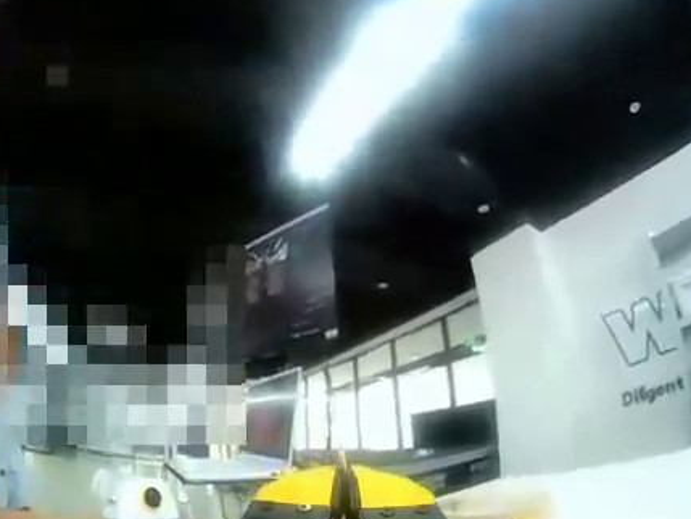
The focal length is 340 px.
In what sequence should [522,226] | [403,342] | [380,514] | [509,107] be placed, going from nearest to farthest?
[380,514], [509,107], [522,226], [403,342]

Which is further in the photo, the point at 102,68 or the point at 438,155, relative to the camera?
the point at 438,155

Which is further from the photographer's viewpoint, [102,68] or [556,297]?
[556,297]

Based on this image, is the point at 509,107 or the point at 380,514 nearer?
the point at 380,514

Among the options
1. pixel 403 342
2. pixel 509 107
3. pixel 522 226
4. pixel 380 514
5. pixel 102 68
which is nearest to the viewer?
pixel 380 514

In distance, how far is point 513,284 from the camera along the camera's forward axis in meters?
2.68

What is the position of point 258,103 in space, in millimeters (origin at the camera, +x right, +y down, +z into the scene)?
(-539, -1002, 1964)

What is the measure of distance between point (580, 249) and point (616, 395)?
3.985 ft

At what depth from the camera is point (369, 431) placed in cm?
453.3

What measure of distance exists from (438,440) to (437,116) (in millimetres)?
3191

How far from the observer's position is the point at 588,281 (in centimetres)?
223.3

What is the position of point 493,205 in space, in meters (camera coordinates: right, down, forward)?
(1.200, -0.468, 2.586)

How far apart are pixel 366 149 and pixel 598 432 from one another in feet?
8.89

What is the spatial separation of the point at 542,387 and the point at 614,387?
0.61 metres

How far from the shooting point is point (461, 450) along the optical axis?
2.42 meters

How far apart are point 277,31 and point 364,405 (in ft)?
15.79

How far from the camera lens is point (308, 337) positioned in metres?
0.74

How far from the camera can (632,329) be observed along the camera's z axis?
1.81m

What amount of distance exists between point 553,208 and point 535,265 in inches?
22.67

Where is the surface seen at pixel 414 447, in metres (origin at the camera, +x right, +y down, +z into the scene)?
(0.834, 2.195, 3.535)

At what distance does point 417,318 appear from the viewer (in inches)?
172.02

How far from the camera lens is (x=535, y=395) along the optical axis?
220.6 cm

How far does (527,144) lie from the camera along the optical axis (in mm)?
2188
